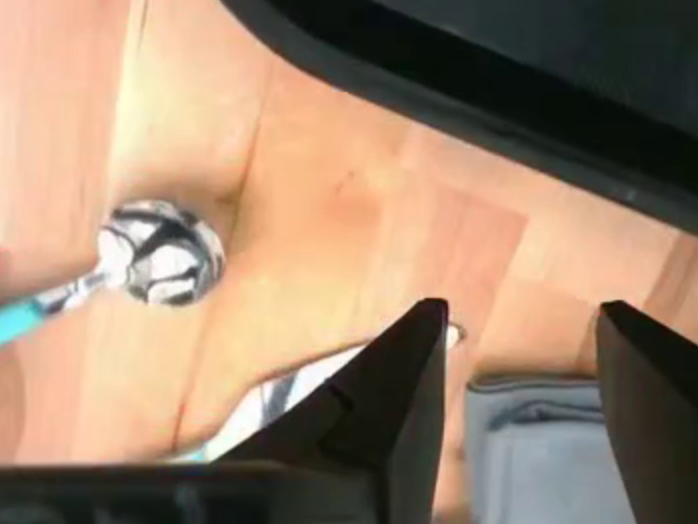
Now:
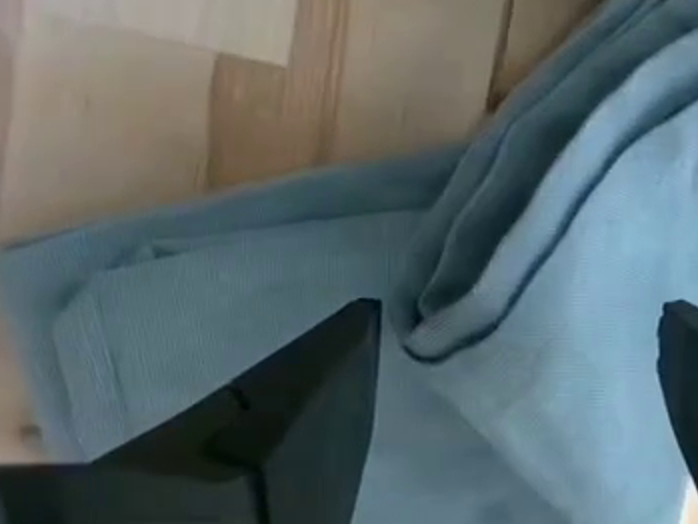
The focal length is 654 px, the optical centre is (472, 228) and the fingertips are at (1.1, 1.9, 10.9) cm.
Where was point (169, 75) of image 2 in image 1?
[568, 311]
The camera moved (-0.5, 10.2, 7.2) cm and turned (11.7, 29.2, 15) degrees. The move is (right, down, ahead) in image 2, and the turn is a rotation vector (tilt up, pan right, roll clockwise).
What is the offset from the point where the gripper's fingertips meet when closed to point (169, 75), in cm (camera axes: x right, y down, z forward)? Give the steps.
In image 1: (568, 311)
Lens distortion: small
With the camera's turn undone = (568, 311) rotated by (-11.7, -29.2, -15) degrees = (263, 478)
Disparity in y = 478 - 75 = 403 px
Pixels from centre = 478 - 228 = 250 px
Depth = (focal length · move down - pixels from centre · move ahead) / disparity = (654 · 10.2 - 250 · 7.2) / 403 = (6670.8 - 1800) / 403 = 4870.8 / 403 = 12.1 cm
Right of the camera = (x - centre x) · depth / focal length = (169 - 472) · 12.1 / 654 = -5.6 cm
Down from the camera = (y - centre y) · depth / focal length = (75 - 228) · 12.1 / 654 = -2.8 cm
From the fingertips = (right, down, depth) - fingertips = (-5.6, -2.8, 12.1) - (1.1, 1.9, 10.9) = (-6.7, -4.7, 1.2) cm
Between the fingers? no
